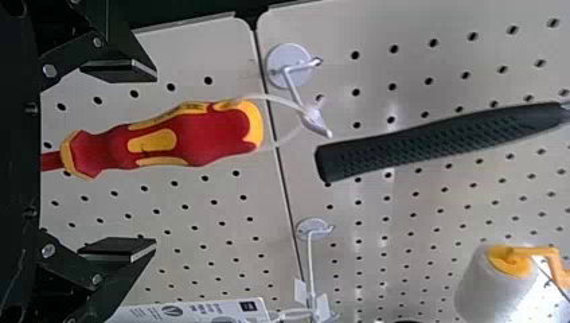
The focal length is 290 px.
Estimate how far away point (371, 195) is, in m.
0.292
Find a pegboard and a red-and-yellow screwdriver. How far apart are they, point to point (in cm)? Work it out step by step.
Pegboard: at (375, 222), depth: about 31.2 cm
Red-and-yellow screwdriver: at (195, 140), depth: about 13.7 cm
Gap in the image plane: about 15.9 cm
Depth gap = 31.2 - 13.7 = 17.5 cm
Distance = sqrt(gap in the image plane^2 + depth gap^2) = sqrt(15.9^2 + 17.5^2) = 23.6 cm
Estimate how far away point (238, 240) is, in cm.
31.5
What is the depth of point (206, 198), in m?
0.282
